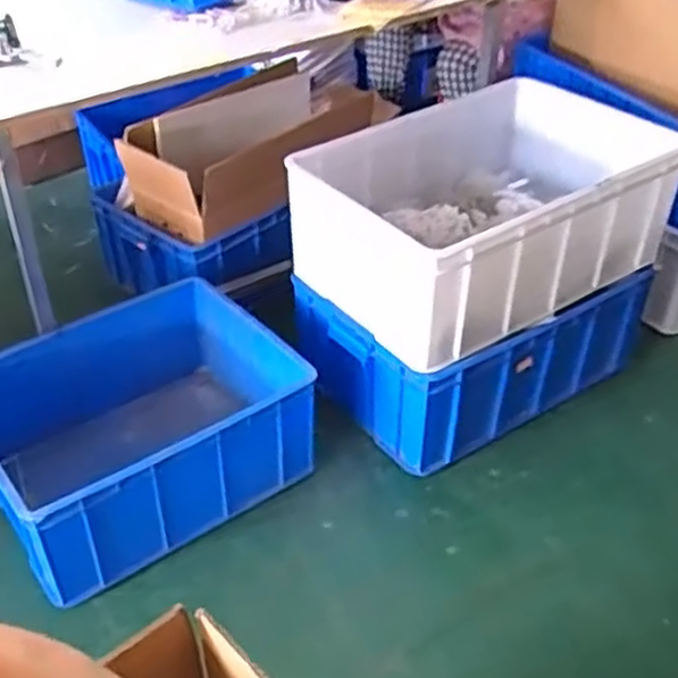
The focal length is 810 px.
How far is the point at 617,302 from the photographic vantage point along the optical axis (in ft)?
5.119

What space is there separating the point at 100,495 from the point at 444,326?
0.597 meters

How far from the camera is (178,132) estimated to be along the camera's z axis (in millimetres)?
1821

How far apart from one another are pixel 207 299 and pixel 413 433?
47.5 centimetres

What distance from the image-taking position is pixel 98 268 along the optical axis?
210.7 centimetres

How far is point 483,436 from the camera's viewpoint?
1.545 metres

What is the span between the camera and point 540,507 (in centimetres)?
146.0

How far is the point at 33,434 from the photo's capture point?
1.527 m

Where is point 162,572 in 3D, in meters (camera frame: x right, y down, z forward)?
(-0.287, 0.380, 1.282)

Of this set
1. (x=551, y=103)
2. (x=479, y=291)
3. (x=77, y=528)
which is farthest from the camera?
(x=551, y=103)

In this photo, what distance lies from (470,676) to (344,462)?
0.443 meters

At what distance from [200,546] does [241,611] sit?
5.79 inches

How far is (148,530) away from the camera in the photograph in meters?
1.271

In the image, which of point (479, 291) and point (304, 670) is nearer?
point (304, 670)

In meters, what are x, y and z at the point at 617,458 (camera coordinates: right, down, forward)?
(0.500, 0.219, 1.540)

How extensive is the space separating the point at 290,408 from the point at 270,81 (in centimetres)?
87.8

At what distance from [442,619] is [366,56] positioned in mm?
1486

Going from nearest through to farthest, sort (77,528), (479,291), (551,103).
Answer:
(77,528) < (479,291) < (551,103)

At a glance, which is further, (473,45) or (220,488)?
(473,45)

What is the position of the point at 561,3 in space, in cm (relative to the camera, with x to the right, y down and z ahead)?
(47.3, -72.4, 182.0)

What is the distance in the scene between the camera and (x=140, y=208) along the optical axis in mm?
1788

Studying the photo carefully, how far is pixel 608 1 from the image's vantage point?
5.702 feet

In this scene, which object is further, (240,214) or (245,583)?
(240,214)
